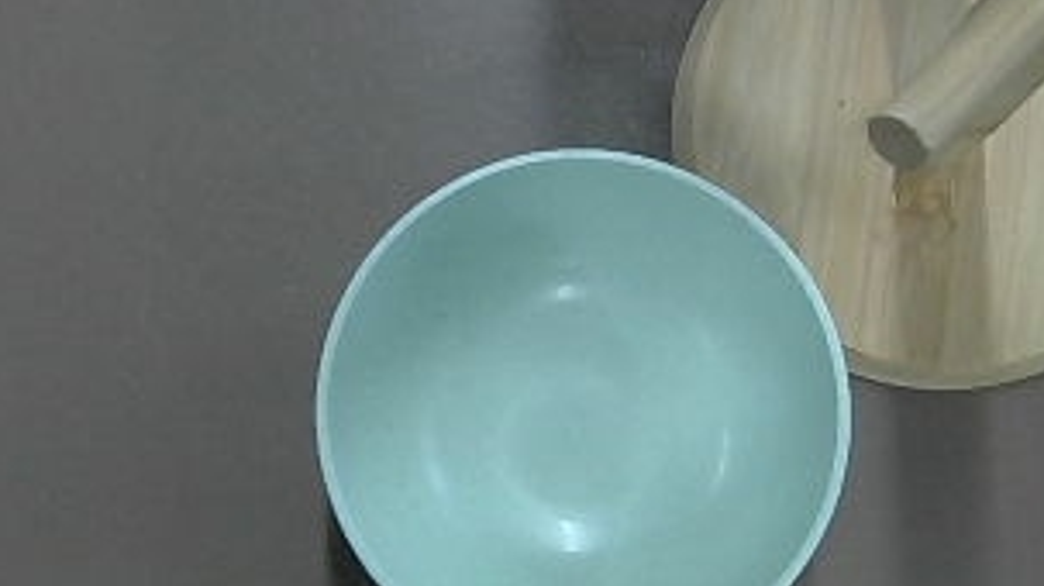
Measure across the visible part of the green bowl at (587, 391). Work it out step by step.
True size ≈ 13.4 cm
Opposite edges: (318, 417), (849, 417)
Size in the image = 849 - 318 = 531 px
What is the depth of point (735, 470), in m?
0.43
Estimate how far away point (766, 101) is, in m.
0.47
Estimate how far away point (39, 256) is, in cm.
47.6
